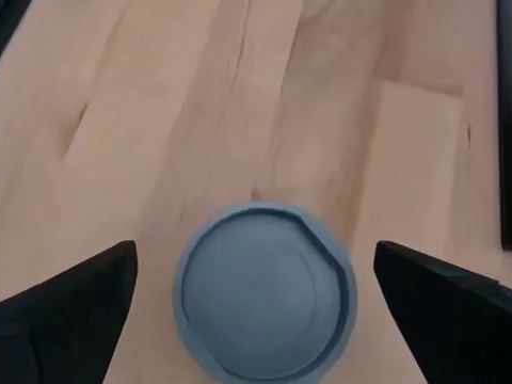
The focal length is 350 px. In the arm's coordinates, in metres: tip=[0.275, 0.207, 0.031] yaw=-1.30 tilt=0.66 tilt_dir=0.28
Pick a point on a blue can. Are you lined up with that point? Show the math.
Blue can: pixel (262, 288)
Where the gripper would land if lowered straight down: (258, 258)
Gap right in the image ≈ 0.001 m
Gap up in the image ≈ -0.011 m
Image right, in the arm's axes = (cos(yaw), sin(yaw)) = (cos(-1.30), sin(-1.30)) = (0.267, -0.964)
Image up, in the arm's axes = (-sin(yaw), cos(yaw)) = (0.964, 0.267)
Move = gap right × image right + gap up × image up = 0.001 × (0.267, -0.964) + (-0.011) × (0.964, 0.267) = (-0.010, -0.004) m
Target = tip + move = (0.275, 0.207) + (-0.010, -0.004) = (0.265, 0.203) m
Distance to move = √((-0.010)² + (-0.004)²) = 0.011 m
Lined up (within 0.02 m)? 0.011 < 0.02, so yes
